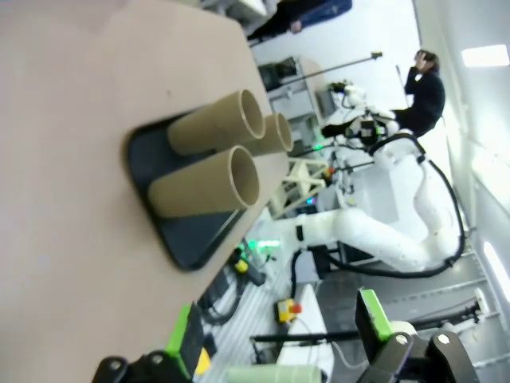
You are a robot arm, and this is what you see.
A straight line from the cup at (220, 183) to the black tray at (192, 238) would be 7.4 inches long.
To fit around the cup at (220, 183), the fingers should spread 2.8 inches.
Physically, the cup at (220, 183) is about 6.6 inches in length.
